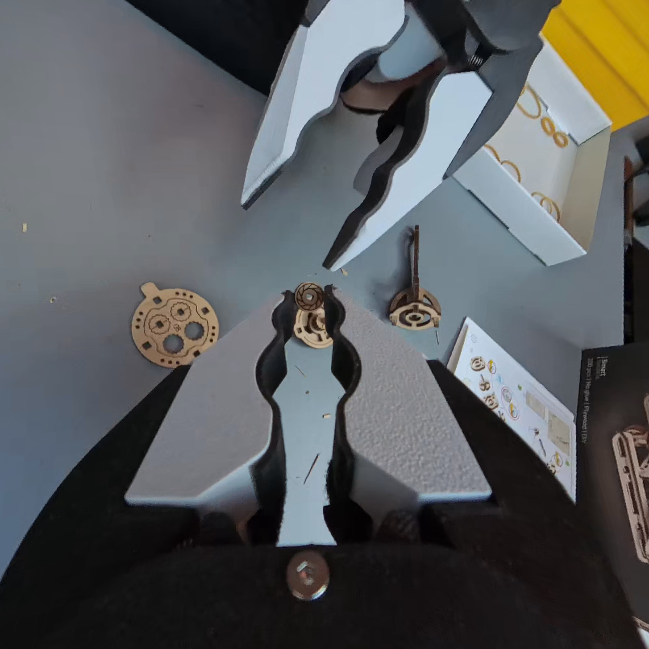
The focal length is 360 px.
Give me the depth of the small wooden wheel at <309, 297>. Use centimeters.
approximately 15.5 cm

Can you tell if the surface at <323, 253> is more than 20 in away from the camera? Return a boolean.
false

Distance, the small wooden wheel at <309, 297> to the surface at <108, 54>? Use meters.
approximately 0.176 m

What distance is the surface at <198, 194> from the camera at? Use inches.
approximately 7.8 in

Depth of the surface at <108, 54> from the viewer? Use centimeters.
approximately 18.9 cm

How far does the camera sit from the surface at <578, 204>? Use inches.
approximately 14.0 in

